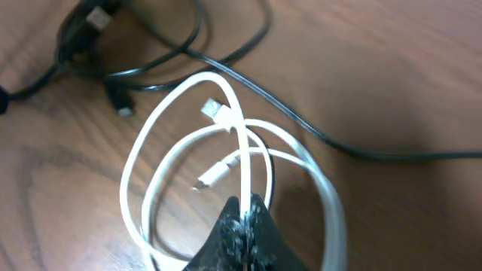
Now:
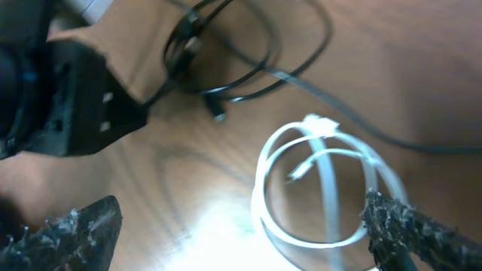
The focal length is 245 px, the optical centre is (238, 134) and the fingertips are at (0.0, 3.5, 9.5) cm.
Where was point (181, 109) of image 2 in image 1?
[73, 101]
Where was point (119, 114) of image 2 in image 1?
out of view
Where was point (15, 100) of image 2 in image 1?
out of view
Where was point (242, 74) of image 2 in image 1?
[156, 56]
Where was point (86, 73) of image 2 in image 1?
out of view
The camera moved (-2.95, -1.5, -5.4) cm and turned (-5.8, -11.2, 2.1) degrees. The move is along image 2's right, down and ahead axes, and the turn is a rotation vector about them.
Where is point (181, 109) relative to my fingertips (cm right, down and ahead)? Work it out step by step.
Match in image 1: (73, 101)
Lens distortion: small
Without the rotation = (73, 101) rotated by (5.8, 11.2, -2.1) degrees = (132, 85)
Parallax in x = 132 - 181 = -49 px
Pixels from centre = 132 - 238 = -106 px
Depth = (focal length * move right - pixels from centre * move ahead) / parallax = (245 * (-2.95) - (-106) * (-5.4)) / (-49) = (-722.75 - 572.4) / (-49) = -1295.15 / (-49) = 26.4 cm
Right of the camera = (x - centre x) * depth / focal length = (181 - 238) * 26.4 / 245 = -6.1 cm
Down from the camera = (y - centre y) * depth / focal length = (109 - 134) * 26.4 / 245 = -2.7 cm
From the fingertips = (right, down, depth) - fingertips = (-6.1, -2.7, 26.4) - (0.0, 3.5, 9.5) = (-6.1, -6.2, 16.9) cm
If I closed now, would that point be between the fingertips? no
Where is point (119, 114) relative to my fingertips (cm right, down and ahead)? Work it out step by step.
Match in image 1: out of view, so can't triangulate
Depth ~ 18.6 cm
Right of the camera = (x - centre x) * depth / focal length = (119 - 238) * 18.6 / 245 = -9.0 cm
Down from the camera = (y - centre y) * depth / focal length = (114 - 134) * 18.6 / 245 = -1.5 cm
From the fingertips = (right, down, depth) - fingertips = (-9.0, -1.5, 18.6) - (0.0, 3.5, 9.5) = (-9.0, -5.0, 9.1) cm
If I closed now, would that point be between the fingertips? no
